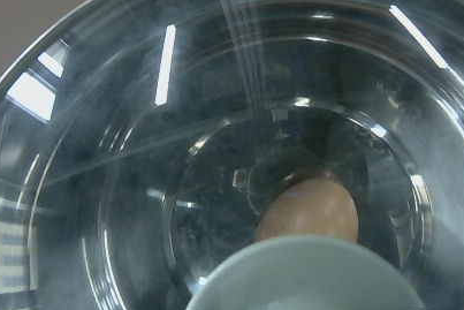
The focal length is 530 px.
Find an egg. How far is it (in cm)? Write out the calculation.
Position in the image: (318, 205)
Opposite edges: (266, 208), (356, 209)
Size in pixels = sqrt((356 - 266)**2 + (209 - 208)**2) = 90 px
Physical size ~ 4.1 cm
Depth = focal length * physical size / size in pixels = 530 * 4.1 / 90 = 24.1 cm
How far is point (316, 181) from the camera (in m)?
0.247
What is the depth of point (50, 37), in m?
0.175
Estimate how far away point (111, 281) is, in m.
0.242
